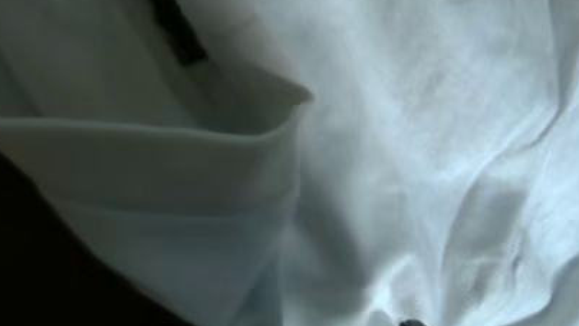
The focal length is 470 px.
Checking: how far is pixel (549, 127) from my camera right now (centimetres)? 15.0cm
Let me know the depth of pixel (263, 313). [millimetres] 104mm
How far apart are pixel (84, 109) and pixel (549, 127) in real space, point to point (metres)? 0.138m
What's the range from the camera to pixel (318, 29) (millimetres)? 106mm
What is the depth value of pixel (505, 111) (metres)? 0.138m
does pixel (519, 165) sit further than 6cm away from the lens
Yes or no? yes
